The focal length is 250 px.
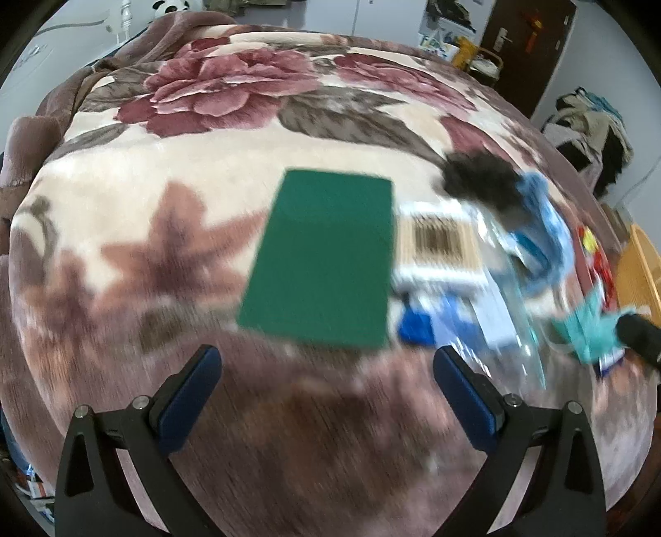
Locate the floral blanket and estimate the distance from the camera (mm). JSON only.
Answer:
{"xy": [207, 207], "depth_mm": 196}

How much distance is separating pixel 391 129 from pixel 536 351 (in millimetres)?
330

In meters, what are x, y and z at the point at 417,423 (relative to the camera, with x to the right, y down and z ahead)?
(0.054, 0.090, 0.131)

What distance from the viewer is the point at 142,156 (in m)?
0.218

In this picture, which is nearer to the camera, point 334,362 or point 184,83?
point 334,362

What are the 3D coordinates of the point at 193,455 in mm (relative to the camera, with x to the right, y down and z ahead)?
(-73, 96, 97)

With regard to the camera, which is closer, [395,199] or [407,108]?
[395,199]

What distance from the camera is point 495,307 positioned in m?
0.165

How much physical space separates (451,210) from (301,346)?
15.9cm

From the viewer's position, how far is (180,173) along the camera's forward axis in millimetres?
209

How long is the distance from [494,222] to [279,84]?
44.8 cm

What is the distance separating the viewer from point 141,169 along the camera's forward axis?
0.679 feet

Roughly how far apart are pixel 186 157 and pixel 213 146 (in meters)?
0.034

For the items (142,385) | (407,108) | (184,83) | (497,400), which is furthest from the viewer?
(184,83)

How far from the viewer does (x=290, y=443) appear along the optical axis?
11.2cm

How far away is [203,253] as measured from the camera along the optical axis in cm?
17.4

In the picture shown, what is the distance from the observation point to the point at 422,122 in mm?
333

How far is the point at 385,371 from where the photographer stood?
14.8 cm
